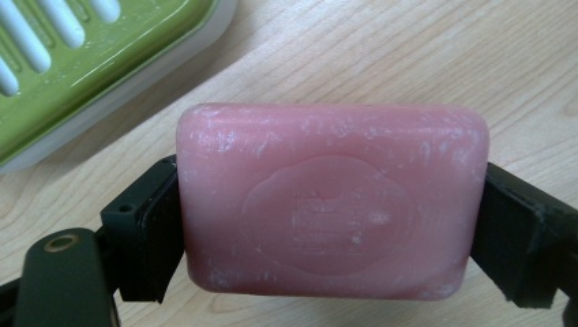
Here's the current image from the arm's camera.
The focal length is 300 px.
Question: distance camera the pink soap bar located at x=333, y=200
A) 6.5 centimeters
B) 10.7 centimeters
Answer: A)

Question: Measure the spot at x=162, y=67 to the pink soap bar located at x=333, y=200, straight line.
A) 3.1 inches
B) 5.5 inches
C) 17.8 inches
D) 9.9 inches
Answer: A)

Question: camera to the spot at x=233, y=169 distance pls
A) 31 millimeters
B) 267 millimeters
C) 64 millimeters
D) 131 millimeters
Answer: C)

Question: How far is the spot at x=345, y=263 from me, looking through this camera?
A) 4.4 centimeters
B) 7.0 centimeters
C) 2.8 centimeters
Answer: B)

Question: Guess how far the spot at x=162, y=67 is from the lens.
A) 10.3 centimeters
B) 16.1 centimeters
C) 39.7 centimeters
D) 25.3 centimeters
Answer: A)

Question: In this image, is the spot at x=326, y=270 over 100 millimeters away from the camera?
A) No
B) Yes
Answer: A)

